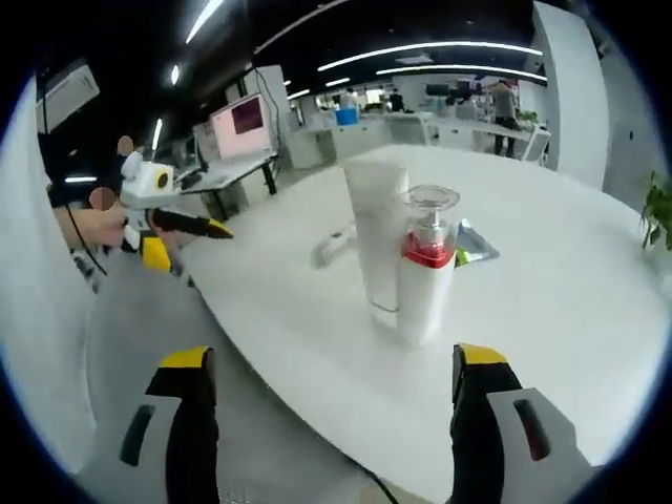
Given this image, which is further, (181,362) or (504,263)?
(504,263)

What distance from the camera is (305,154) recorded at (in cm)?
372.8

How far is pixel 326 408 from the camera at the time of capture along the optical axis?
0.602 feet

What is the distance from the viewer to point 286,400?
0.643 ft

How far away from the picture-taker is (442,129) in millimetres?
1905

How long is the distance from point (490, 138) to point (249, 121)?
14.563 feet

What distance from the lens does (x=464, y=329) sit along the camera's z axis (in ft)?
0.719

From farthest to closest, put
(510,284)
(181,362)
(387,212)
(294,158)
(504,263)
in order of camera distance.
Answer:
(294,158) → (504,263) → (510,284) → (387,212) → (181,362)

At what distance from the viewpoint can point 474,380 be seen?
6.2 cm

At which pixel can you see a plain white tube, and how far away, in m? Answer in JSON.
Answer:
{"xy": [376, 236], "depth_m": 0.188}

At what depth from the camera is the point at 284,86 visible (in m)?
3.867

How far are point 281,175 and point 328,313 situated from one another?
4.118 m

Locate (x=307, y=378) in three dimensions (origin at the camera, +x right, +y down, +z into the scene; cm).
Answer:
(-2.8, 13.8, 21.6)

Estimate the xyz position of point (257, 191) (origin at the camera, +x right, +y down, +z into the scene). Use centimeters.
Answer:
(-75.2, -61.3, 208.7)

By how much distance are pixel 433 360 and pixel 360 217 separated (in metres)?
0.168

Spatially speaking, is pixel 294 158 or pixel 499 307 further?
pixel 294 158

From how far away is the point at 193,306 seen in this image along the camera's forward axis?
359 millimetres

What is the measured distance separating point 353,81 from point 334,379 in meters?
6.274

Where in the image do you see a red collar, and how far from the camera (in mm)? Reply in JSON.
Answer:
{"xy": [427, 254], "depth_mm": 152}
